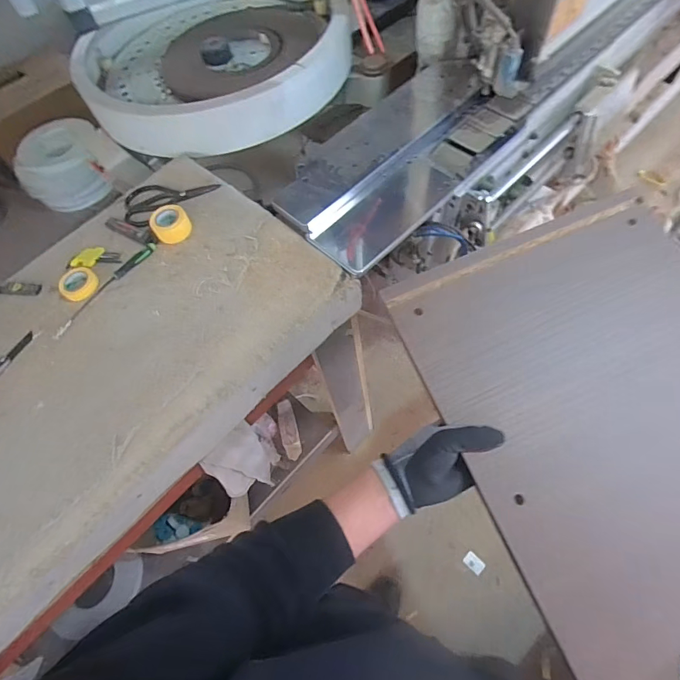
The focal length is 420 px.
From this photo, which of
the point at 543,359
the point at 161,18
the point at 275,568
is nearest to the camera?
the point at 275,568

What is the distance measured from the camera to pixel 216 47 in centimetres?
103.7

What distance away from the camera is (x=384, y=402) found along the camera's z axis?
153.4 cm

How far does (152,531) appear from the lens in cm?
109.7

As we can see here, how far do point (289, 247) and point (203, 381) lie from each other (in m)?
0.28

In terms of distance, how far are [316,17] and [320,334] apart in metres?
0.87

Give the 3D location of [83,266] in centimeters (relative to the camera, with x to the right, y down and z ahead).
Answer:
(-47.2, -13.5, 78.0)

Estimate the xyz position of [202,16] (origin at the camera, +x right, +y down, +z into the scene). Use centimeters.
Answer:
(-38.0, -89.6, 117.4)

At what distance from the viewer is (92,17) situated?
56.0 centimetres

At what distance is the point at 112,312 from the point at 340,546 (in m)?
0.57

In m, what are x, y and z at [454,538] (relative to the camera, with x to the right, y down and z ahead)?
(0.372, 0.647, 1.383)

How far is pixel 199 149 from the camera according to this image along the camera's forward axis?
97.9 centimetres

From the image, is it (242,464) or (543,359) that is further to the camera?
(242,464)

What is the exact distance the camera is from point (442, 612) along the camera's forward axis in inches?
52.83

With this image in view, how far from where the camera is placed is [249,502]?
3.702 feet

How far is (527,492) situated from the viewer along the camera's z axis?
0.45 metres

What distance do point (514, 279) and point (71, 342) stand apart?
2.313 feet

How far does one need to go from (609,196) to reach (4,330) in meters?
1.66

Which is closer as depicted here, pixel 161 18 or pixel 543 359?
pixel 543 359

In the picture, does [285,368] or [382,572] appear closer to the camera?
[285,368]

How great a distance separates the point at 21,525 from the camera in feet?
1.89

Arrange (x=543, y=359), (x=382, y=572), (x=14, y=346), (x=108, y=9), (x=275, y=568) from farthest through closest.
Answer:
(x=382, y=572), (x=14, y=346), (x=108, y=9), (x=543, y=359), (x=275, y=568)

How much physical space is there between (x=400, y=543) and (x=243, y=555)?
45.30 inches
